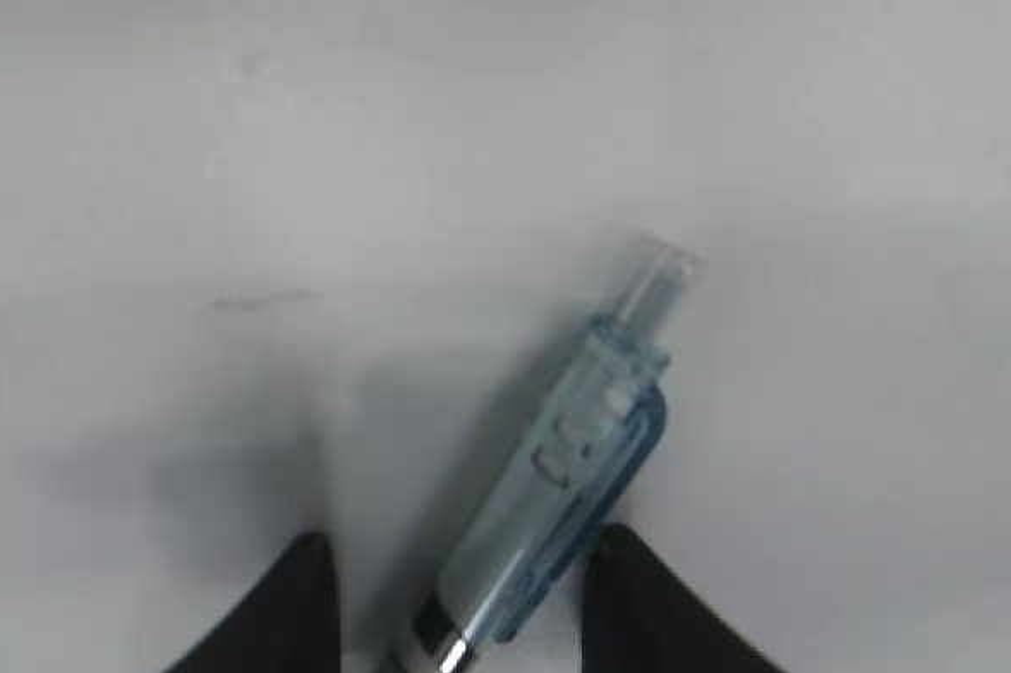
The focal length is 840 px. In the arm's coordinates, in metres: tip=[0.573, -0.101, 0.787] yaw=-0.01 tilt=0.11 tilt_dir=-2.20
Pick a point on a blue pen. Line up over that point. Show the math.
Blue pen: at (551, 498)
Where the gripper would land: (457, 556)
Error right in the picture ≈ 0.012 m
Error up in the picture ≈ 0.017 m
Picture right, in the arm's axes = (cos(yaw), sin(yaw)) = (cos(-0.01), sin(-0.01)) = (1.000, -0.010)
Picture up, in the arm's axes = (-sin(yaw), cos(yaw)) = (0.010, 1.000)
Move = error right · picture right + error up · picture up = 0.012 · (1.000, -0.010) + 0.017 · (0.010, 1.000) = (0.012, 0.017) m
Target = tip + move = (0.573, -0.101) + (0.012, 0.017) = (0.585, -0.084) m
Length of the move = √(0.012² + 0.017²) = 0.021 m
Already lined up (within 0.02 m)? 0.021 ≥ 0.02, so no
